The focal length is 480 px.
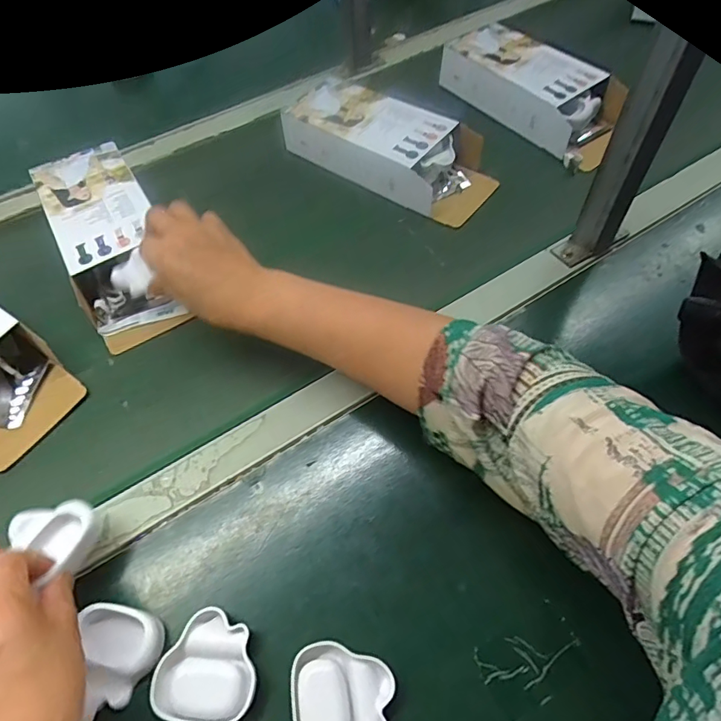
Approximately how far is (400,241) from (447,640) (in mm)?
372

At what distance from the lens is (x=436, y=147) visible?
51.6 cm

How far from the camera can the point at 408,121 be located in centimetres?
52.2

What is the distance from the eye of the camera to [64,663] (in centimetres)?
25.9

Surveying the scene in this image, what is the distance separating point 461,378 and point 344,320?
9.9cm

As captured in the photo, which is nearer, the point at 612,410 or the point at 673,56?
the point at 612,410

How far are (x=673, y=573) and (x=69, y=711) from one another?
30.1cm

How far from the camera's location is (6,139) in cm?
60.6

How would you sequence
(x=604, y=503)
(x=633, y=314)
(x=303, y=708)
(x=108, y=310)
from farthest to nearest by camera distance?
(x=108, y=310) > (x=633, y=314) > (x=303, y=708) > (x=604, y=503)

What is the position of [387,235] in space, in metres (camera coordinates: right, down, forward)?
(0.029, -0.137, 0.528)

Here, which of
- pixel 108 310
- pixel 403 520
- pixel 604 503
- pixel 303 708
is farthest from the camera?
pixel 108 310

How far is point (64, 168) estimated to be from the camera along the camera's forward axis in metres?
0.513

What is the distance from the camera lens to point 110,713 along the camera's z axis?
30.6 centimetres

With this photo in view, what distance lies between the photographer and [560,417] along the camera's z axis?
0.899ft

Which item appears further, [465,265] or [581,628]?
[465,265]

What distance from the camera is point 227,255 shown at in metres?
0.390

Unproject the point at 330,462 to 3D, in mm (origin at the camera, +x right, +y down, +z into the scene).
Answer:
(-24, 82, 388)

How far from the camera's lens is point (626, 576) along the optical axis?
0.233 meters

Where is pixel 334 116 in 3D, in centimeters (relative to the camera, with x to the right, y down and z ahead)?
(-2.9, -27.0, 53.5)

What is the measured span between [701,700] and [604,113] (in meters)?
0.539

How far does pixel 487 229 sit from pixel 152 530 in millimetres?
414

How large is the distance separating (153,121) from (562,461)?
63.9 cm

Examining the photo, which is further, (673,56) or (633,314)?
(633,314)
